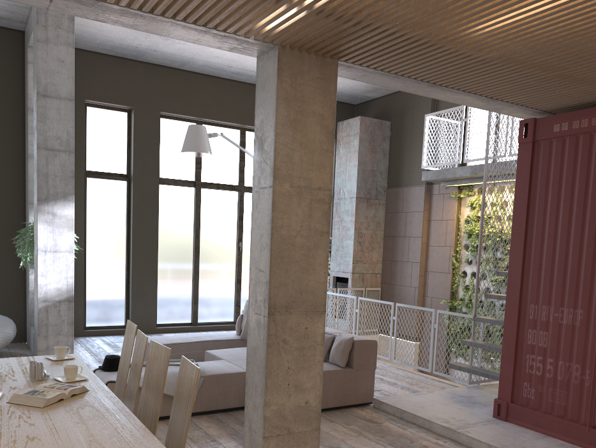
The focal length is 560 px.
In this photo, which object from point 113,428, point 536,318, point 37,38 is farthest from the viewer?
point 37,38

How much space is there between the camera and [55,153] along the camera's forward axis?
813 centimetres

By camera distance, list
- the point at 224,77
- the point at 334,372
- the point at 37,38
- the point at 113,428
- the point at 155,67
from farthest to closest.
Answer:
the point at 224,77
the point at 155,67
the point at 37,38
the point at 334,372
the point at 113,428

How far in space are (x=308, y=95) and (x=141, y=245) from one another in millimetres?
7241

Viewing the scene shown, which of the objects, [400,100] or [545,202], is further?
[400,100]

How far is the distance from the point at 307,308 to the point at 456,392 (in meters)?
3.49

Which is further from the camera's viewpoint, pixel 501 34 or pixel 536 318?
pixel 536 318

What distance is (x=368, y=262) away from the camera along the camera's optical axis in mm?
11986

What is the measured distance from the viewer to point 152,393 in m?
3.42

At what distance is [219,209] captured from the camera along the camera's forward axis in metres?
11.8

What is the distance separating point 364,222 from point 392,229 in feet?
2.04

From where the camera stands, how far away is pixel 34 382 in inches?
139

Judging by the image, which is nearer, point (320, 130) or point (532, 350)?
point (320, 130)

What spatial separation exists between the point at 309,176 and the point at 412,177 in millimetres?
7624

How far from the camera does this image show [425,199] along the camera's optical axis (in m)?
11.2

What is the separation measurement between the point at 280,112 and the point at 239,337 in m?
4.71

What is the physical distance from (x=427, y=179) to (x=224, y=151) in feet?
13.9

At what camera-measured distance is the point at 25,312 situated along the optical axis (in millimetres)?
9357

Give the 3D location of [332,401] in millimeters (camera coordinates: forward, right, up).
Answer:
(6103, 387, -1987)

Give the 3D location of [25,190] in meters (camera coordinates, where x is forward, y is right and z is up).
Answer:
(9.36, -4.51, 0.54)

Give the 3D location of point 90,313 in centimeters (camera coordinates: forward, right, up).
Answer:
(1040, -393, -168)

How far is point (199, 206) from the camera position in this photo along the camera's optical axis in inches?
454

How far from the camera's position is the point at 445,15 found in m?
3.64
